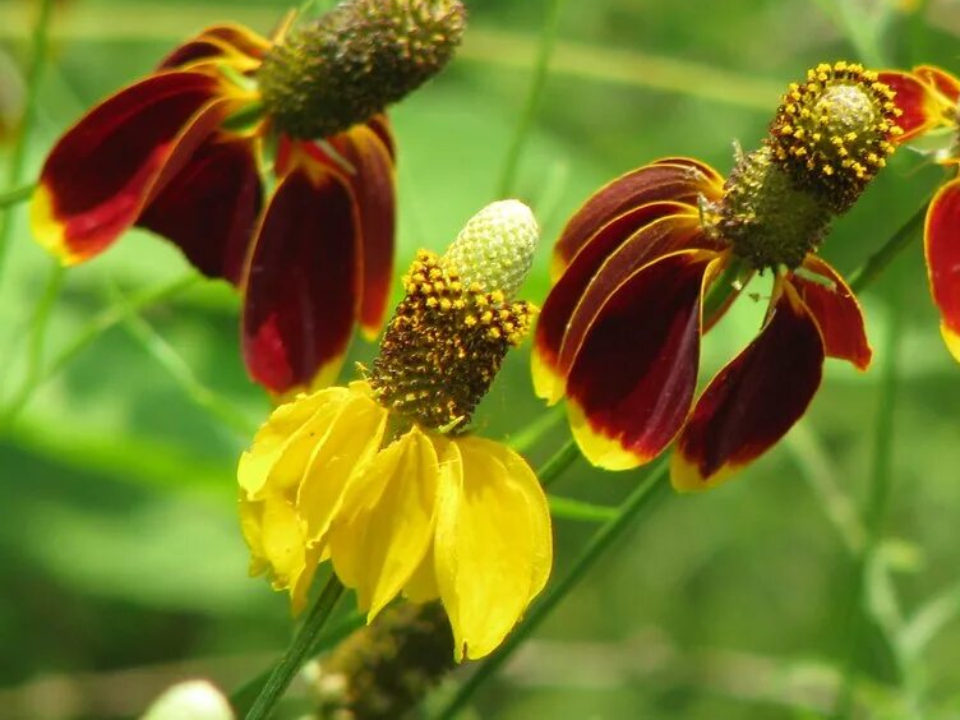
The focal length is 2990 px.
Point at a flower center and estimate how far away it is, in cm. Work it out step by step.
Position in the image: (457, 321)
Edges: (409, 415), (518, 203)
Apparent size = √((518 − 409)² + (415 − 203)²) = 238 px
Actual size ≈ 2.4 cm
Distance from the camera = focal length × actual size / apparent size = 2990 × 2.4 / 238 = 30.2 cm
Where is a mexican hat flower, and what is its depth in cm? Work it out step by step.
Position in the image: (414, 453)
Edges: (367, 614), (495, 202)
Apparent size = √((495 − 367)² + (614 − 202)²) = 431 px
Actual size ≈ 4.1 cm
Distance from the camera = focal length × actual size / apparent size = 2990 × 4.1 / 431 = 28.4 cm
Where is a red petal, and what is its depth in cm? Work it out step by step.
Position in the image: (301, 284)
Edges: (285, 393), (319, 171)
Apparent size = √((319 − 285)² + (393 − 171)²) = 225 px
Actual size ≈ 2.5 cm
Distance from the camera = focal length × actual size / apparent size = 2990 × 2.5 / 225 = 33.2 cm
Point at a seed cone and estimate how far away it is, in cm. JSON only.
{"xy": [360, 56], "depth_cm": 33.7}
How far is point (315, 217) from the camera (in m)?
0.341
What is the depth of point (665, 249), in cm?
31.2
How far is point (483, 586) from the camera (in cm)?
27.9
